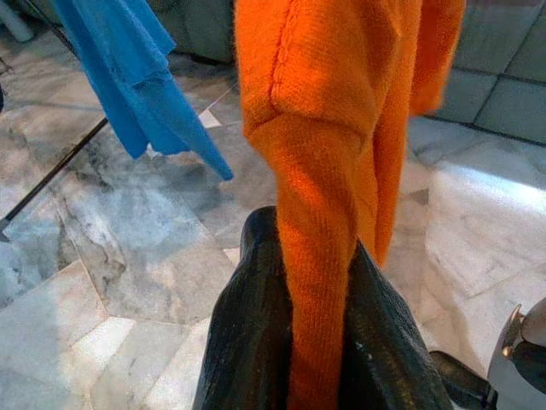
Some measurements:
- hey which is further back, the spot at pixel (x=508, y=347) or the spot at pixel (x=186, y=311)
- That would be the spot at pixel (x=186, y=311).
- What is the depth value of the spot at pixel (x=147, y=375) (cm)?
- Roughly 72 cm.
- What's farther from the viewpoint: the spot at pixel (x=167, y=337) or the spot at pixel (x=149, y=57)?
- Farther: the spot at pixel (x=167, y=337)
